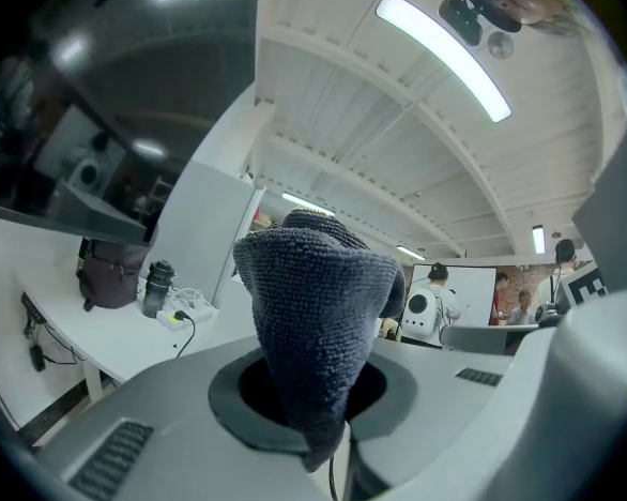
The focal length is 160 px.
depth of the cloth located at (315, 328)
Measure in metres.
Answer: 0.06
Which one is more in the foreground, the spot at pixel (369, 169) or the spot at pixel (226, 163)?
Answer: spot at pixel (226, 163)
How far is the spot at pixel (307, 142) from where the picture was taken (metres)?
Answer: 2.21
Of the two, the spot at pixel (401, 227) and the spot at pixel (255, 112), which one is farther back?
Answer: spot at pixel (401, 227)
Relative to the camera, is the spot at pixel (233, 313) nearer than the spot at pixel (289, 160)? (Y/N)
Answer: Y
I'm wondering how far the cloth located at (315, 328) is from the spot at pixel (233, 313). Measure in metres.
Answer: 0.36
